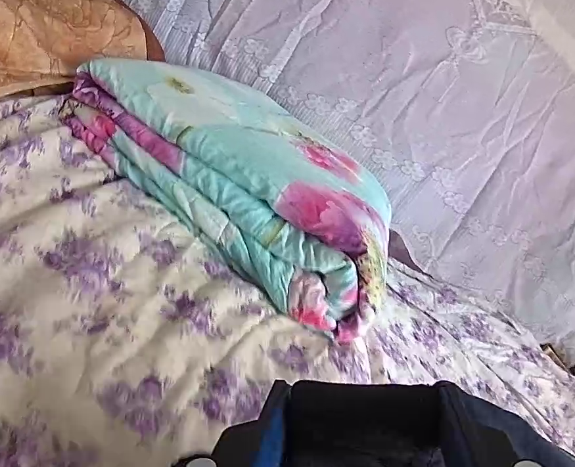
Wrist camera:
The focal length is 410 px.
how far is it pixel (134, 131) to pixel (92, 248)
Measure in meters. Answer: 0.177 m
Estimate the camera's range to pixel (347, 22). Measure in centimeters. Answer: 68.6 cm
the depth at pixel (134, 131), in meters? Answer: 0.407 m
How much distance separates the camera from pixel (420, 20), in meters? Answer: 0.665 m
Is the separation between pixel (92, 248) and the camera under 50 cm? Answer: Yes
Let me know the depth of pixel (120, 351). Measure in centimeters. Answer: 23.1 cm
